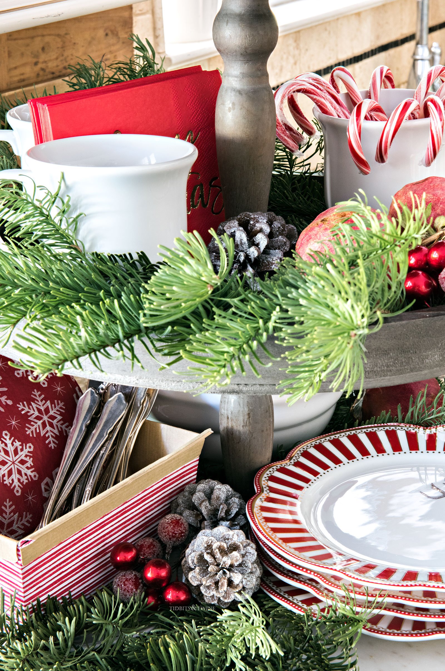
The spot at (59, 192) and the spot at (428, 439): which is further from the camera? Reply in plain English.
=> The spot at (428, 439), by depth.
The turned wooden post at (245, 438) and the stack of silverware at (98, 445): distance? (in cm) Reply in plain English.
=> Estimated: 10.7 cm.
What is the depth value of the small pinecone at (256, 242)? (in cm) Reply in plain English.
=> 62.7 cm from the camera.
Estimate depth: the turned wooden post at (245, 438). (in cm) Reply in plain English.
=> About 75.2 cm.
